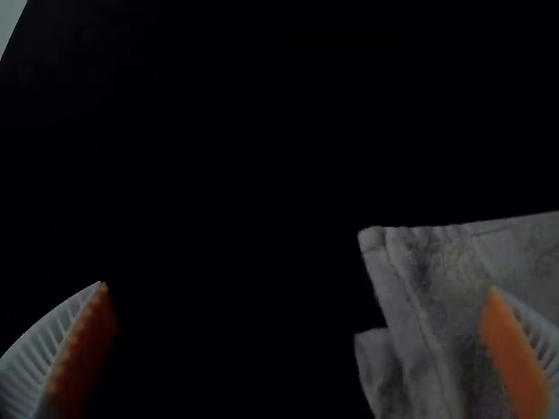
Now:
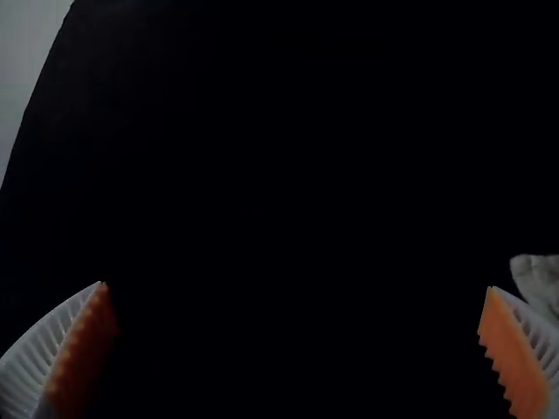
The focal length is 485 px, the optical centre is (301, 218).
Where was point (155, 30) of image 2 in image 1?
out of view
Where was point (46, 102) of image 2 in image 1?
[18, 58]
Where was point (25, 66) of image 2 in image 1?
out of view
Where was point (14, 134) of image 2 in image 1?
out of view
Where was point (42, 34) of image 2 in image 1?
out of view
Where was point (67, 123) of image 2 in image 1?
[38, 78]
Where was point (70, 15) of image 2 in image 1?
out of view
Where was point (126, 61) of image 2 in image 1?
[99, 13]
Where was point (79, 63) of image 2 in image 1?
[53, 18]
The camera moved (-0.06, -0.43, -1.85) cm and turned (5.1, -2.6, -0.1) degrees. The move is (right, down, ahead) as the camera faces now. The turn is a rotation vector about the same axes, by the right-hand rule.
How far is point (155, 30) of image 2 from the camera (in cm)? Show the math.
Match in image 1: out of view, so can't triangulate
Depth by eye ≈ 42.6 cm
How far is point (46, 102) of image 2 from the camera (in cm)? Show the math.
Match in image 1: (18, 58)
Lens distortion: too large to triangulate
Depth by eye ≈ 36.6 cm
